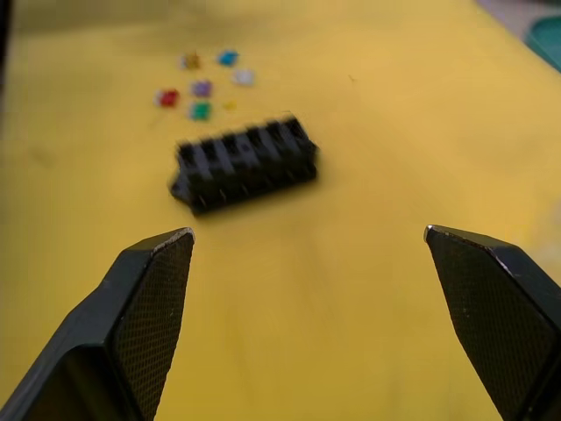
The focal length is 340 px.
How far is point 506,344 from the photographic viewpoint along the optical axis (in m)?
0.068

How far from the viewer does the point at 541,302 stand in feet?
0.200

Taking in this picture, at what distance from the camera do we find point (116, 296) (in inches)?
2.45

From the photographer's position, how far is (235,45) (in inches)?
13.63

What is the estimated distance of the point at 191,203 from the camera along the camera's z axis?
216 millimetres

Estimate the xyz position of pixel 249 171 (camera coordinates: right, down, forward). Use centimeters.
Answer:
(-2.0, -2.4, 21.7)

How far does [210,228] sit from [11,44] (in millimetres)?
300

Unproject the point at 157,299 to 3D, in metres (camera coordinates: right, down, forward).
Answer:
(-0.027, 0.019, 0.073)

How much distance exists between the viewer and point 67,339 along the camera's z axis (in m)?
0.056

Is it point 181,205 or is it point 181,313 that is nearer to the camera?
point 181,313

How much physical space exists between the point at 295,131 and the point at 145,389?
197mm

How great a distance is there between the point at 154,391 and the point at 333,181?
7.82 inches

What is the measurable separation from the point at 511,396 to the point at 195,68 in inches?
12.97

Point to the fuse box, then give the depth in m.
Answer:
[244,163], 0.216 m

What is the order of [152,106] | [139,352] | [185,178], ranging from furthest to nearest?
[152,106] > [185,178] > [139,352]

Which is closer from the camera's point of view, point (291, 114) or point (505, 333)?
point (505, 333)

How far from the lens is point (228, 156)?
21.9 cm

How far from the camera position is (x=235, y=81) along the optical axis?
0.313 metres
